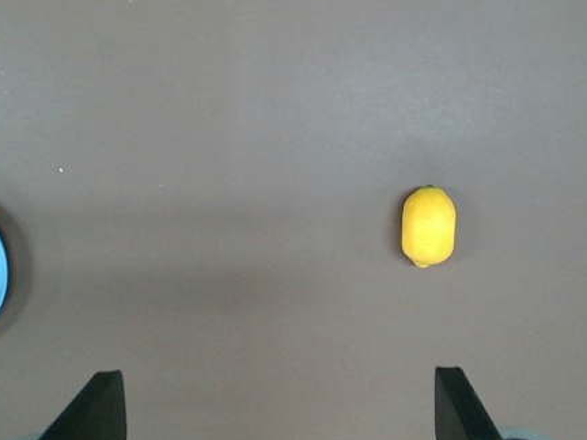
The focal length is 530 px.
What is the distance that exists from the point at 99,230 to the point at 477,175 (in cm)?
44.8

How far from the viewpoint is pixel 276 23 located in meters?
0.59

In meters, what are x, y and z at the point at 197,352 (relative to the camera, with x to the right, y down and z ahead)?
(-0.114, 0.159, 0.648)

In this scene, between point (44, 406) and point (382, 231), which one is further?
point (44, 406)

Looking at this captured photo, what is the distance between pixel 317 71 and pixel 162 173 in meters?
0.21

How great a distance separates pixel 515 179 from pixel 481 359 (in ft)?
0.72

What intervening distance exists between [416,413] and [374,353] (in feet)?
0.30

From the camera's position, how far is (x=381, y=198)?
2.009ft

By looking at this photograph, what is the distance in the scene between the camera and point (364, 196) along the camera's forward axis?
2.010 feet

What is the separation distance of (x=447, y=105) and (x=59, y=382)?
571 mm

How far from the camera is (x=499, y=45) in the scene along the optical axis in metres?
0.58

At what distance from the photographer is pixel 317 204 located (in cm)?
61.6

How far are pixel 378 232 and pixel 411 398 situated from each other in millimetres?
208

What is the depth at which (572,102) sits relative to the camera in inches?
23.10

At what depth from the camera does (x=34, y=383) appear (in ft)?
2.17

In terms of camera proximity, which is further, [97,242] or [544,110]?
[97,242]

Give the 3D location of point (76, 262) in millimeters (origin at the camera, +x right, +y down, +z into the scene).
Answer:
(-257, 50, 637)

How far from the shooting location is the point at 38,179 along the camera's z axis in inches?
24.58

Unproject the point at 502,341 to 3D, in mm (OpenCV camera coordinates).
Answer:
(251, 146, 631)

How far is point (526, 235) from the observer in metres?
0.61

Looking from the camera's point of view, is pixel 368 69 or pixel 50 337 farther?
pixel 50 337
